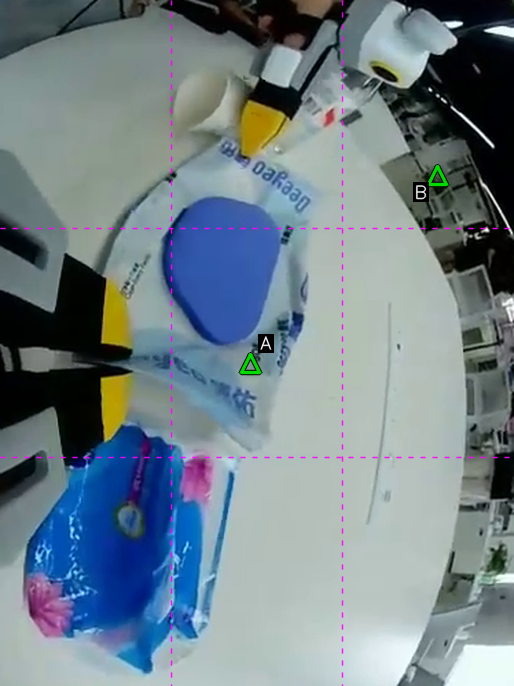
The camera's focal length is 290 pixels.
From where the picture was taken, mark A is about 16.4 cm away.
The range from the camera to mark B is 392.0 cm.
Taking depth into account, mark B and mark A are 591.1 cm apart.
